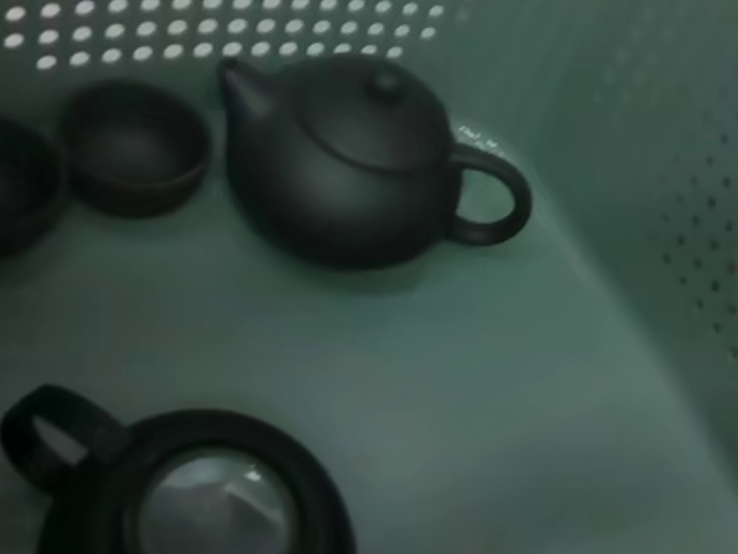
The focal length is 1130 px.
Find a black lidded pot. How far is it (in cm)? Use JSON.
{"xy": [198, 545], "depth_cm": 27.6}
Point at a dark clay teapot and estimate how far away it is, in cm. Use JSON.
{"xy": [361, 160], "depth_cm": 35.2}
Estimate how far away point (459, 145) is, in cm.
38.1
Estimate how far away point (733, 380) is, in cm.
37.4
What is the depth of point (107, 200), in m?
0.355
